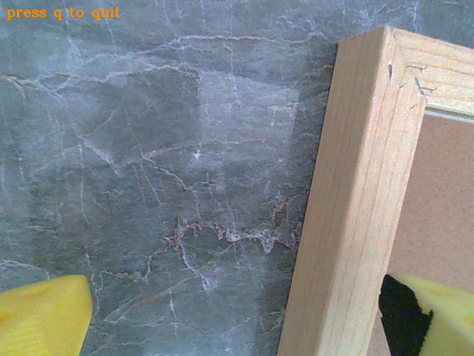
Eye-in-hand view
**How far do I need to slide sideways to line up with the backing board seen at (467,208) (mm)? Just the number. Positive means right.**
96

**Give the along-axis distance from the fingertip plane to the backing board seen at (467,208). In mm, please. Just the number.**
49

